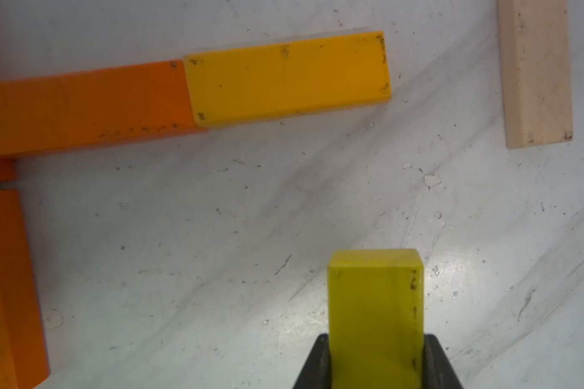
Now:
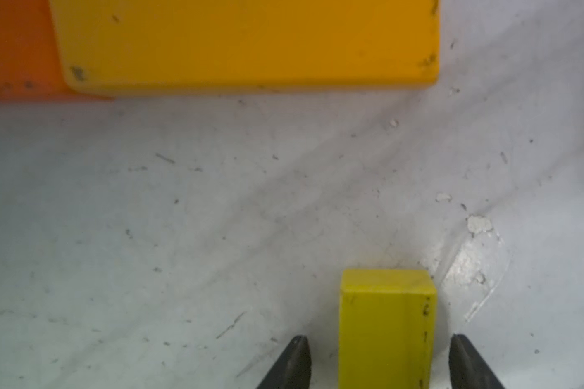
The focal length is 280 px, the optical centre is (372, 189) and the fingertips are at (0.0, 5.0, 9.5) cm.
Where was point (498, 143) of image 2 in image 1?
[435, 129]
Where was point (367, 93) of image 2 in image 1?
[353, 109]
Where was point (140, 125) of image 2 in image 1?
[223, 143]
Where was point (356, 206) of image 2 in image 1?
[354, 177]
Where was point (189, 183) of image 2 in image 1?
[254, 175]
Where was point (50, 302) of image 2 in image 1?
[170, 261]
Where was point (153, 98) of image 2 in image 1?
[230, 127]
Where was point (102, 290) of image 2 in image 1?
[202, 250]
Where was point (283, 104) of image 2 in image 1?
[306, 121]
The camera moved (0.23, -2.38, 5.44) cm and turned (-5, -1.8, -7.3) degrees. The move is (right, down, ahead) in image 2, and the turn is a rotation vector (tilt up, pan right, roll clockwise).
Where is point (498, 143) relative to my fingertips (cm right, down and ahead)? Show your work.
In image 1: (435, 129)
Lens distortion: small
Without the rotation = (435, 129) rotated by (5, 1.8, 7.3) degrees = (455, 112)
Parallax in x = 455 - 498 = -43 px
Pixels from centre = 455 - 372 = 83 px
Depth = (focal length * move right - pixels from centre * move ahead) / parallax = (280 * 0.23 - 83 * 5.44) / (-43) = (64.4 - 451.52) / (-43) = -387.12 / (-43) = 9.0 cm
Right of the camera = (x - centre x) * depth / focal length = (498 - 372) * 9.0 / 280 = 4.0 cm
Down from the camera = (y - centre y) * depth / focal length = (143 - 189) * 9.0 / 280 = -1.5 cm
Offset = (right, down, depth) - fingertips = (4.0, -1.5, 9.0) - (0.0, 5.0, 9.5) = (4.0, -6.5, -0.5) cm
Would closing now pinch that exact spot? no
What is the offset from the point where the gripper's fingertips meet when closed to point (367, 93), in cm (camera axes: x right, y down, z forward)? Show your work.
In image 1: (353, 109)
Lens distortion: small, but non-square pixels can throw off triangulation
Depth by eye ≈ 8.2 cm
Right of the camera ≈ -0.1 cm
Down from the camera ≈ -2.6 cm
Offset = (right, down, depth) - fingertips = (-0.1, -2.6, 8.2) - (0.0, 5.0, 9.5) = (-0.1, -7.6, -1.3) cm
Would closing now pinch that exact spot? no
